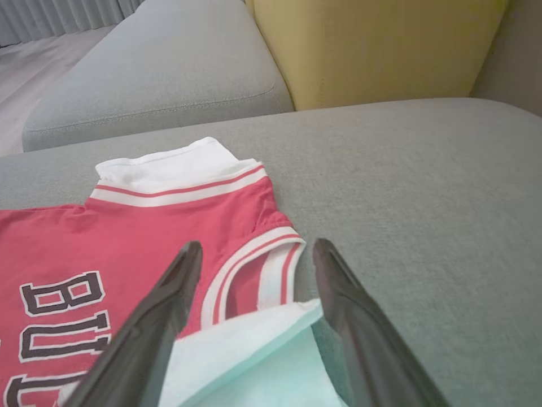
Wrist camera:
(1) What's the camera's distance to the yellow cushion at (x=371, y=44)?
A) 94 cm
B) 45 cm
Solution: B
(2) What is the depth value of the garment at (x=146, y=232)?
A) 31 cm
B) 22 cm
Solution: B
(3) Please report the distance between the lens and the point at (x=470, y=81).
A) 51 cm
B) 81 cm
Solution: A
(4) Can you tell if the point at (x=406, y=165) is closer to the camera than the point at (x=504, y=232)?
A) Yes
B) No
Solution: B
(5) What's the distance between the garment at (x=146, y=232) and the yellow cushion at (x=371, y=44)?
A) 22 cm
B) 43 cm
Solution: B
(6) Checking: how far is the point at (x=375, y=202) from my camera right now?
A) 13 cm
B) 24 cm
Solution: B
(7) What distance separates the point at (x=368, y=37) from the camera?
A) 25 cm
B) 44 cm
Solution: B
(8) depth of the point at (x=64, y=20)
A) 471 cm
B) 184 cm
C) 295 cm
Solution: C
